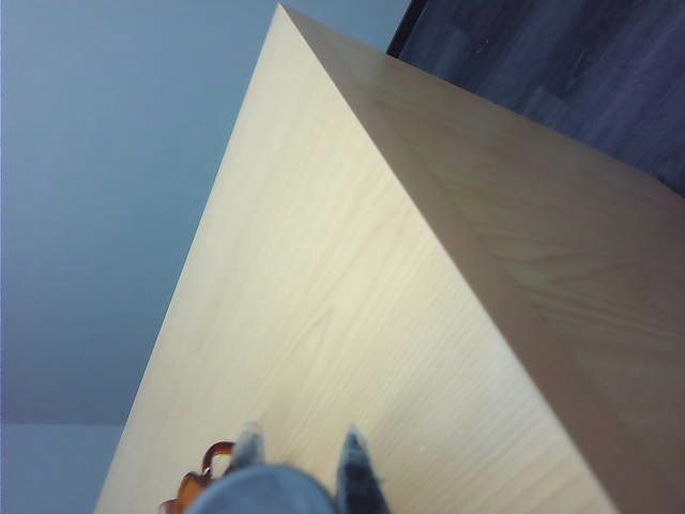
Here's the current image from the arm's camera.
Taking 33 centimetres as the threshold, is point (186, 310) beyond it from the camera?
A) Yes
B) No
A)

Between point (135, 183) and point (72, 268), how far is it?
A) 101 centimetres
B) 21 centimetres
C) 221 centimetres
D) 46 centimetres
D)

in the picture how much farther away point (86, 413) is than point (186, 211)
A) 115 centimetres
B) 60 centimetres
B)

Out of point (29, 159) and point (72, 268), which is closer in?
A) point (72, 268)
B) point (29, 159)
B)

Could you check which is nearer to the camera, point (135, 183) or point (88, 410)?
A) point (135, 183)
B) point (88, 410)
A)

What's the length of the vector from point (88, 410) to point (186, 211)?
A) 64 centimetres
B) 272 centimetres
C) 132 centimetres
C)

